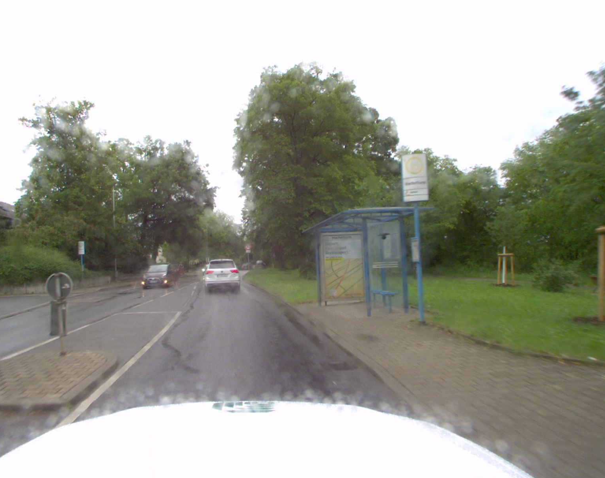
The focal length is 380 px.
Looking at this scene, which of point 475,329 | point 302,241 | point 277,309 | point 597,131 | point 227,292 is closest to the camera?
point 475,329

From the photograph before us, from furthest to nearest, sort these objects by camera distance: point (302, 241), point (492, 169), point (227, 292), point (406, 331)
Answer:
point (492, 169), point (302, 241), point (227, 292), point (406, 331)

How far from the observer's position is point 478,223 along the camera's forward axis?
162ft

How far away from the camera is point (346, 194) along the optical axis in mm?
26815

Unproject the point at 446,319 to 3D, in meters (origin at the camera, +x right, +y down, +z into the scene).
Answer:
(2.58, 1.49, 7.60)

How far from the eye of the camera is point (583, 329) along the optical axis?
6.73 meters

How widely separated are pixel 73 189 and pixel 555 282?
35.1m

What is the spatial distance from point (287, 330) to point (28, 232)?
23674 millimetres

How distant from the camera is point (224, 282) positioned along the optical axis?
17.9 m

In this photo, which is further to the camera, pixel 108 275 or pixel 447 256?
pixel 447 256

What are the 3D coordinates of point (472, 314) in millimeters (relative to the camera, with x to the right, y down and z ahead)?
(3269, 1490, 8230)

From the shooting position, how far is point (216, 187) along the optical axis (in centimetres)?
4561

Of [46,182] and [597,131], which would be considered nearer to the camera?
[597,131]

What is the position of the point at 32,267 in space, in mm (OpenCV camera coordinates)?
(-15475, 1578, 19530)

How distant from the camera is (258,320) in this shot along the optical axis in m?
9.34

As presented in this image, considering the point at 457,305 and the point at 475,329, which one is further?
the point at 457,305

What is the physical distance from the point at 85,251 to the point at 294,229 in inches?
609

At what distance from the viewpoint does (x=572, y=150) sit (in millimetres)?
7719

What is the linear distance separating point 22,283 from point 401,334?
70.5 feet

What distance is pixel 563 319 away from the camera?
7.31 metres

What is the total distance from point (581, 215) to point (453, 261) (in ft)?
77.3

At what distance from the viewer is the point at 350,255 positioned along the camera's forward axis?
11.8m

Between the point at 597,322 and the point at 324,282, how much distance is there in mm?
6144
